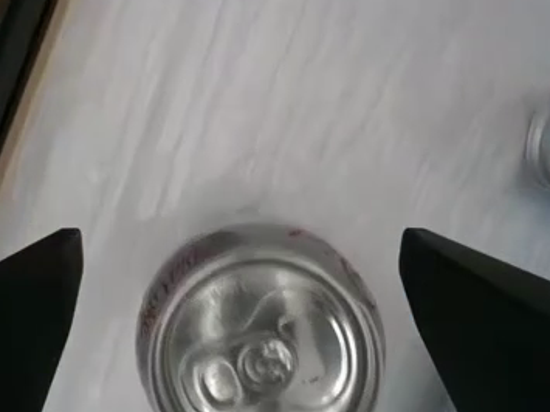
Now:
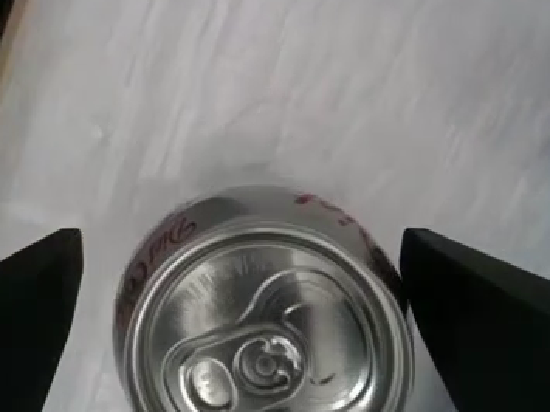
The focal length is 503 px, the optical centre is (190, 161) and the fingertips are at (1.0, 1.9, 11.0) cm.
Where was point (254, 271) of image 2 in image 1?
[256, 289]
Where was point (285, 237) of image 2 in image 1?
[281, 262]
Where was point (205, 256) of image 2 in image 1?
[217, 276]
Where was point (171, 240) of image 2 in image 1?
[188, 264]
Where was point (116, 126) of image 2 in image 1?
[120, 171]
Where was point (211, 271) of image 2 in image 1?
[221, 289]
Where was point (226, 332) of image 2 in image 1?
[232, 339]
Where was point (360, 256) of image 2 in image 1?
[340, 279]
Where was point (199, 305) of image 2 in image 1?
[210, 317]
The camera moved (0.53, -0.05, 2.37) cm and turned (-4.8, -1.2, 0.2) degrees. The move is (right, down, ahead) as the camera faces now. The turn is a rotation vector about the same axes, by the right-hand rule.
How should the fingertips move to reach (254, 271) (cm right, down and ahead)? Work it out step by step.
Same point in image 1: (256, 289)
Lens distortion: small
Without the rotation = (256, 289) rotated by (4.8, 1.2, -0.2) degrees = (266, 245)
Shift in y = 245 − 271 = -26 px
Pixels from centre = 245 − 161 = 84 px
Depth = (focal length × move down − pixels from centre × move ahead) / shift = (503 × (-0.05) − 84 × 2.37) / (-26) = (-25.15 − 199.08) / (-26) = -224.23 / (-26) = 8.6 cm
Right of the camera = (x − centre x) × depth / focal length = (254 − 190) × 8.6 / 503 = 1.1 cm
Down from the camera = (y − centre y) × depth / focal length = (271 − 161) × 8.6 / 503 = 1.9 cm
Offset = (right, down, depth) − fingertips = (1.1, 1.9, 8.6) − (1.0, 1.9, 11.0) = (0.1, 0.0, -2.4) cm
Between the fingers? yes
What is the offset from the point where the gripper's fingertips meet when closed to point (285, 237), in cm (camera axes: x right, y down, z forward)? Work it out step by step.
Same point in image 1: (281, 262)
Lens distortion: small
Without the rotation = (281, 262) rotated by (4.8, 1.2, -0.2) degrees = (291, 219)
Shift in y = 219 − 237 = -18 px
Pixels from centre = 219 − 161 = 58 px
Depth = (focal length × move down − pixels from centre × move ahead) / shift = (503 × (-0.05) − 58 × 2.37) / (-18) = (-25.15 − 137.46) / (-18) = -162.61 / (-18) = 9.0 cm
Right of the camera = (x − centre x) × depth / focal length = (285 − 190) × 9.0 / 503 = 1.7 cm
Down from the camera = (y − centre y) × depth / focal length = (237 − 161) × 9.0 / 503 = 1.4 cm
Offset = (right, down, depth) − fingertips = (1.7, 1.4, 9.0) − (1.0, 1.9, 11.0) = (0.7, -0.5, -2.0) cm
Between the fingers? maybe
